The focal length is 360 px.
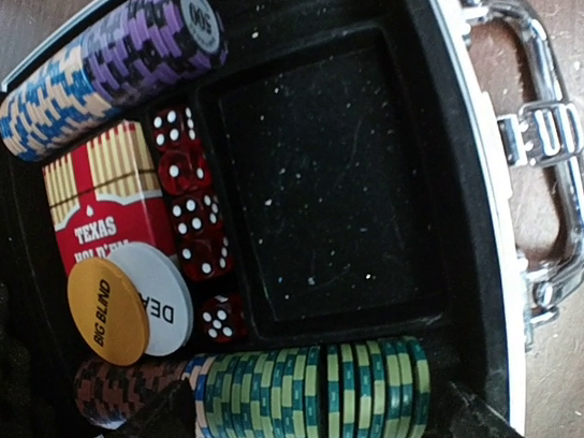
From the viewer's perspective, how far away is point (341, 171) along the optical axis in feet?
0.409

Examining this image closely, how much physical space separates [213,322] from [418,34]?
4.71 inches

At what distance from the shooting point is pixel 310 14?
0.119m

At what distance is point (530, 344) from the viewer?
87 mm

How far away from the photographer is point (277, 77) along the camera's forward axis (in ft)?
0.413

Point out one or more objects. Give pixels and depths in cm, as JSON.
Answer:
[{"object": "red card deck", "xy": [104, 206], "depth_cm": 13.5}]

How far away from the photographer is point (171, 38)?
0.100 m

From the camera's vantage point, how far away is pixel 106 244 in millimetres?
137

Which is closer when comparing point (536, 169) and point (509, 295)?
point (509, 295)

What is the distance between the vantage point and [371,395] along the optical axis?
96 millimetres

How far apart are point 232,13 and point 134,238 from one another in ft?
0.320

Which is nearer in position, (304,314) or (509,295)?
(509,295)

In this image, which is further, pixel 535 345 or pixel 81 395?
pixel 81 395

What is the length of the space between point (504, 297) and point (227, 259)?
0.314ft

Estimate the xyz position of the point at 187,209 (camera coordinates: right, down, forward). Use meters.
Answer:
(-0.039, -0.003, 0.131)

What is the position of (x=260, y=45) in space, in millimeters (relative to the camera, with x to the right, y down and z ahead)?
(-12, -65, 124)

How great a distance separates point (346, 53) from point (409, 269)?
8.0 centimetres

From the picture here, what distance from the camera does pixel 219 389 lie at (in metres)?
0.115
